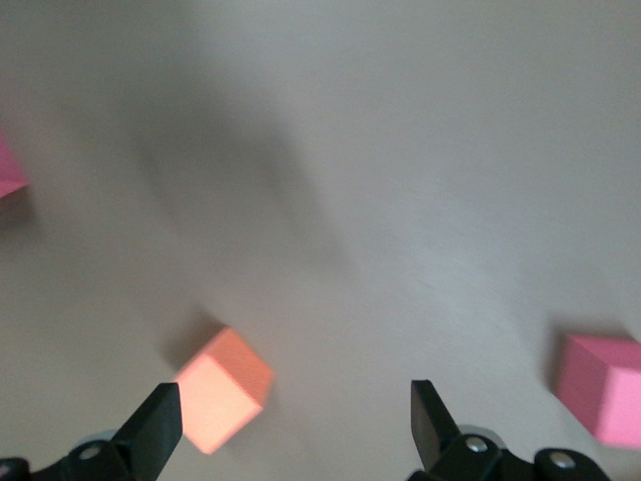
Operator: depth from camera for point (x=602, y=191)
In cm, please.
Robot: 31.6 centimetres.
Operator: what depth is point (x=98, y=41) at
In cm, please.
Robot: 32.0 centimetres.
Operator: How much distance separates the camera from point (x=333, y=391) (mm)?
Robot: 354 millimetres.
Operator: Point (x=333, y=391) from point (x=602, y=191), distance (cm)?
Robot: 28.4 centimetres.
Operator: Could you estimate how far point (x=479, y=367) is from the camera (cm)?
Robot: 34.4 centimetres.
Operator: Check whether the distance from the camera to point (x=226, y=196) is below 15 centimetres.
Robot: No.
